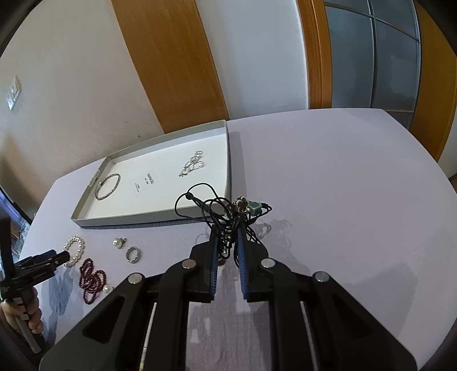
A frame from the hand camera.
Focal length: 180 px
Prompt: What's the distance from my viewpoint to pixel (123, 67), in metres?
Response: Close to 0.281 metres.

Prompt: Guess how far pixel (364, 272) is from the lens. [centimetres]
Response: Roughly 11.6 centimetres from the viewpoint.

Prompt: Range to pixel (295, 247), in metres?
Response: The camera is 0.157 metres from pixel (295, 247).

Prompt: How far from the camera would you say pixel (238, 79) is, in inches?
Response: About 12.9 inches from the camera.

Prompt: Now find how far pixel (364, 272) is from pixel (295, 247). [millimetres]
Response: Roughly 80 millimetres.

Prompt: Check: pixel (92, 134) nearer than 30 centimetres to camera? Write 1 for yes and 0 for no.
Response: 0

